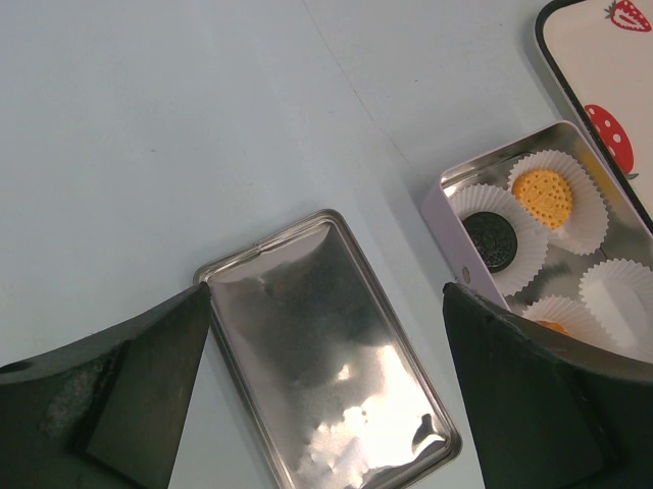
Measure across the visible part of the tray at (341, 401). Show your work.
Actual size ≈ 12.1 cm
Opposite edges: (244, 404), (402, 329)
Size in pixels = √((402 - 244)² + (404 - 329)²) = 175 px
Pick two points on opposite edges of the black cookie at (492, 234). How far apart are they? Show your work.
Actual size ≈ 4.3 cm
Opposite edges: (480, 212), (508, 264)
Size in pixels = √((508 - 480)² + (264 - 212)²) = 59 px
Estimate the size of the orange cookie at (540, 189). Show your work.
Actual size ≈ 4.7 cm
Opposite edges: (524, 173), (567, 216)
Size in pixels = √((567 - 524)² + (216 - 173)²) = 61 px
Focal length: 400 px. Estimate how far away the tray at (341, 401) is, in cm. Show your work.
Depth = focal length × actual size / size in pixels = 400 × 12.1 / 175 = 27.7 cm
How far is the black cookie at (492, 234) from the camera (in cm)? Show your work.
Depth = focal length × actual size / size in pixels = 400 × 4.3 / 59 = 29.2 cm
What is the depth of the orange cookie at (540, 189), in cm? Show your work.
Depth = focal length × actual size / size in pixels = 400 × 4.7 / 61 = 30.8 cm
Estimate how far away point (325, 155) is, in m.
0.32
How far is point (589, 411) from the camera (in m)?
0.07
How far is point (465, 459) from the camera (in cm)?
26.5
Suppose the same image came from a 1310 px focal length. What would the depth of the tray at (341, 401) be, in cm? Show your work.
Depth = focal length × actual size / size in pixels = 1310 × 12.1 / 175 = 90.6 cm
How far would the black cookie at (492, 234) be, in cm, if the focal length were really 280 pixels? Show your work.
Depth = focal length × actual size / size in pixels = 280 × 4.3 / 59 = 20.4 cm
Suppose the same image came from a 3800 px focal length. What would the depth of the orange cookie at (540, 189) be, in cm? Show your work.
Depth = focal length × actual size / size in pixels = 3800 × 4.7 / 61 = 292.8 cm
